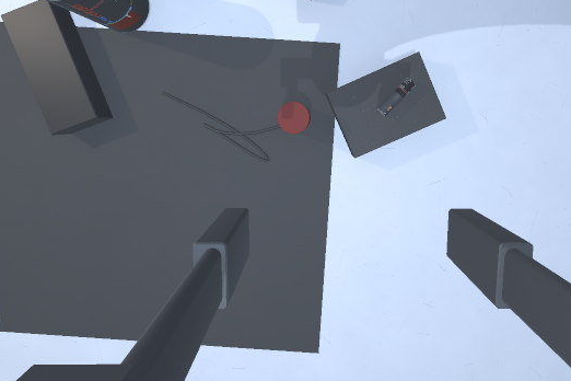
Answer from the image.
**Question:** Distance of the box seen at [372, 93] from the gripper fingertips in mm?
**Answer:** 283

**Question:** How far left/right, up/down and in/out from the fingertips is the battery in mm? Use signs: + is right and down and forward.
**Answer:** [+85, -68, +252]

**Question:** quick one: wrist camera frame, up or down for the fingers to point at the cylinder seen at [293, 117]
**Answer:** up

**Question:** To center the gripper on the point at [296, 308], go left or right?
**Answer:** left

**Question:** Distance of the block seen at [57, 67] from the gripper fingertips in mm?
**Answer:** 434

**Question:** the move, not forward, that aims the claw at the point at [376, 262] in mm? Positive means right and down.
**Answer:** [+76, +152]

